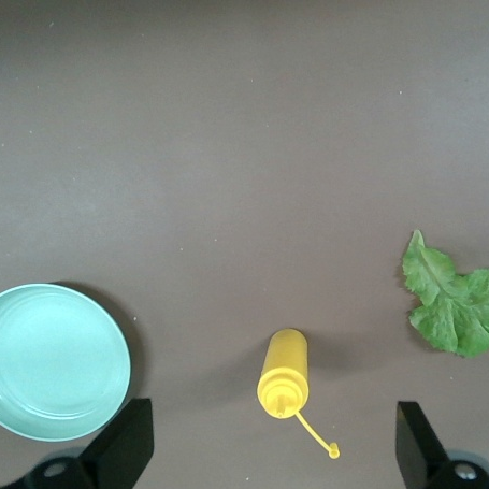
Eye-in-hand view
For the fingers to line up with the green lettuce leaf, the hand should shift 20.9 cm to the right.
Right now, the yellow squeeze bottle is 21.5 cm from the gripper tips.
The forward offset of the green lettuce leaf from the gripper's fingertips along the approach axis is 34.0 cm.
